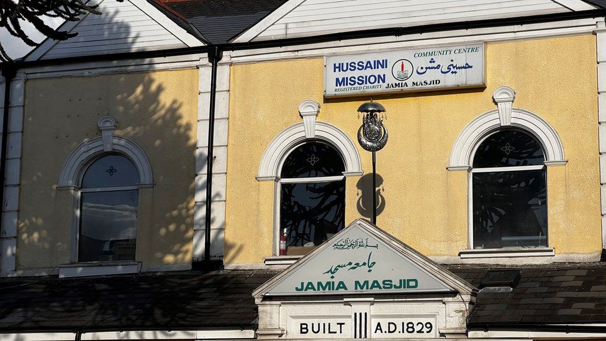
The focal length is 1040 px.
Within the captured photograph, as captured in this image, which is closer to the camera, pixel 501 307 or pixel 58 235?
pixel 501 307

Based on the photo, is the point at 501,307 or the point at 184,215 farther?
the point at 184,215

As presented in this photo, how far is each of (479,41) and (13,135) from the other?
8.92 metres

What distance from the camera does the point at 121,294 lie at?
56.7 ft

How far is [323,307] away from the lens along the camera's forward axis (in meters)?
15.3

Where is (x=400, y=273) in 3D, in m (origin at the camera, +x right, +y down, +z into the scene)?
(1.41, 1.49, 14.97)

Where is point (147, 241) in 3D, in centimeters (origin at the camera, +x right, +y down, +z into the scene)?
(-279, 127, 1864)

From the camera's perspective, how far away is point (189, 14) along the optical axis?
70.0ft

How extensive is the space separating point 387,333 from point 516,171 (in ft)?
13.2

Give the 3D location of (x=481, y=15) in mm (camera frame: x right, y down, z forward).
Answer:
(3050, -2652, 17750)

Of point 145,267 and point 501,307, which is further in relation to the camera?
point 145,267

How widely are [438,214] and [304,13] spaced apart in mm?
4504

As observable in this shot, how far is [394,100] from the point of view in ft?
58.6

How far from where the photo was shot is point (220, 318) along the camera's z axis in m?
15.7

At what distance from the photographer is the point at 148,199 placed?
18844 mm

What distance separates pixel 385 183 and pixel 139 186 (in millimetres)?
4571

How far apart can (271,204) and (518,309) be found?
5.31m

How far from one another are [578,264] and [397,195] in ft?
10.4

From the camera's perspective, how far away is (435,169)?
57.0 ft

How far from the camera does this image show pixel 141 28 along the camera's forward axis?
19.8 metres

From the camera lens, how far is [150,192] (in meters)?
18.8
